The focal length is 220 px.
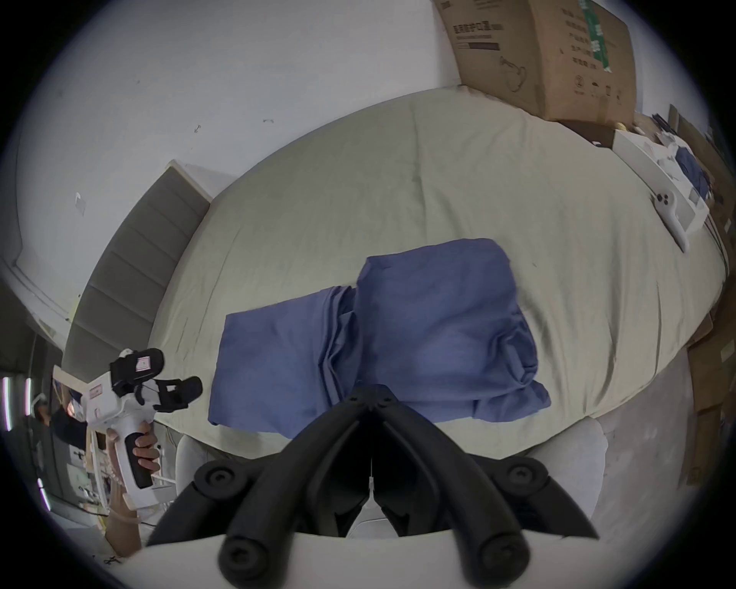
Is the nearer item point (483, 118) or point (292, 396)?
point (292, 396)

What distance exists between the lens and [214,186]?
38.58 inches

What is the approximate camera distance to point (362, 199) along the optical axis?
0.37 metres

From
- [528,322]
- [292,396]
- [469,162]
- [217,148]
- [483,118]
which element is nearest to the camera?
[528,322]

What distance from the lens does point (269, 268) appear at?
1.244 feet

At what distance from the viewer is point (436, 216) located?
0.950 ft

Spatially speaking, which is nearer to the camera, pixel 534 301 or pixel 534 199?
pixel 534 301

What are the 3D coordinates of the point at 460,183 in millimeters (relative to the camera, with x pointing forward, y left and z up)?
(305, -151, 182)

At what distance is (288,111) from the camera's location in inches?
28.94

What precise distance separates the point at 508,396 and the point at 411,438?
0.455ft

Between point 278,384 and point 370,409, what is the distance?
0.679ft

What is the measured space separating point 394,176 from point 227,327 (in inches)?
16.53

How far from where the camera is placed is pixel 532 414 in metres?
0.14

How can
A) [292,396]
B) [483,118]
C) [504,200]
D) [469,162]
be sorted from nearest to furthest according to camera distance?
1. [292,396]
2. [504,200]
3. [469,162]
4. [483,118]

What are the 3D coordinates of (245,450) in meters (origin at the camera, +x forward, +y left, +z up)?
(0.226, 0.173, -0.221)

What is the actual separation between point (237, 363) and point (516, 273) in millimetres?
401

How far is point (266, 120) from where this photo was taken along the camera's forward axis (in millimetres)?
752

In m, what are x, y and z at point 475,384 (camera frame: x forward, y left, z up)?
(0.160, -0.091, -0.075)

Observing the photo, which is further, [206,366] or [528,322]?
[206,366]

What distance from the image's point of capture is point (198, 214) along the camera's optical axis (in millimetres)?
908

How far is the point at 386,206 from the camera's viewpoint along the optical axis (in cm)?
33.8

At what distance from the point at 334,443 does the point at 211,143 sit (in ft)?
4.47

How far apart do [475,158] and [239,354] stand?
53.1 centimetres
